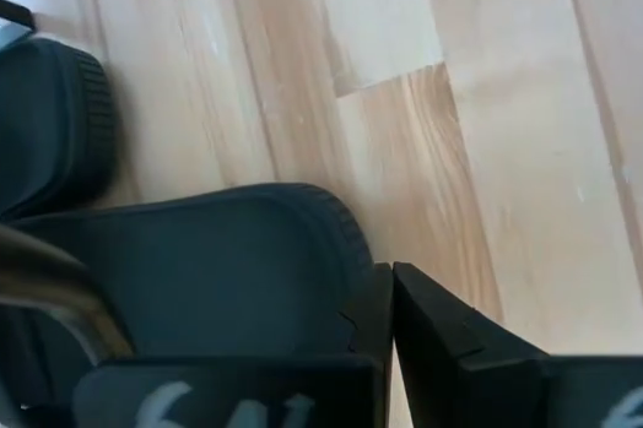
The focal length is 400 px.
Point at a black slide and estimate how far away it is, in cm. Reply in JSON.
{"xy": [37, 98], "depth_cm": 17.4}
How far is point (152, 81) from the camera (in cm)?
18.6
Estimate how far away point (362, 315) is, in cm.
7.2
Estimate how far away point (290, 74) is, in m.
0.163
